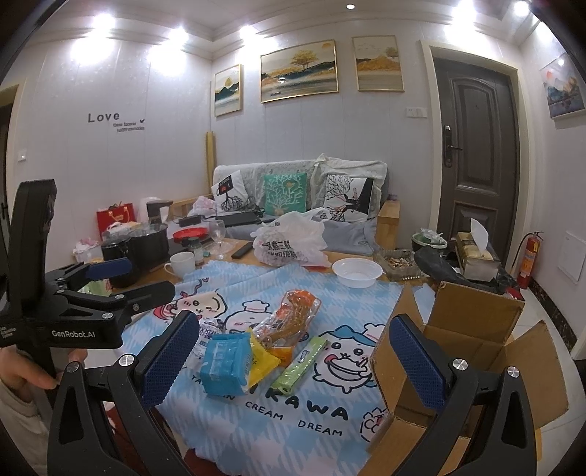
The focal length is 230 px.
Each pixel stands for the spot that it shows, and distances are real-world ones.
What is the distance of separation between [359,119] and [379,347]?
1.904 m

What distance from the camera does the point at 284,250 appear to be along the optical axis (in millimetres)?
656

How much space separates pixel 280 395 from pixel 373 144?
1841 mm

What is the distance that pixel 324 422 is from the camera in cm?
23.5

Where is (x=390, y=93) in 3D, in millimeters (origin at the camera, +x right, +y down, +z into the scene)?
(802, -1275, 1389)

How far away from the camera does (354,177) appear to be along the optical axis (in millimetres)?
1625

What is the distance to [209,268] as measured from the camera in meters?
0.712

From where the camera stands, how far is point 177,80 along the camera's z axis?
5.343ft

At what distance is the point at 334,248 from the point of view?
1243 mm

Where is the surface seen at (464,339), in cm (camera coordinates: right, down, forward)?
(23.0, 12.0, 21.7)

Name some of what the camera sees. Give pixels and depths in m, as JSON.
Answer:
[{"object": "open cardboard box", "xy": [473, 352], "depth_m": 0.209}]

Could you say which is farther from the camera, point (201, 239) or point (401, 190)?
point (401, 190)

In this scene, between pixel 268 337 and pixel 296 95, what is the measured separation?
2.079 m

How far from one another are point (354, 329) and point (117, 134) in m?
2.150

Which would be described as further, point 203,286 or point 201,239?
point 201,239

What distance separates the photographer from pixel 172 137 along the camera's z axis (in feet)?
6.020

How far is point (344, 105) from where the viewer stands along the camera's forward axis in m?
1.594

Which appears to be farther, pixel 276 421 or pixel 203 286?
pixel 203 286
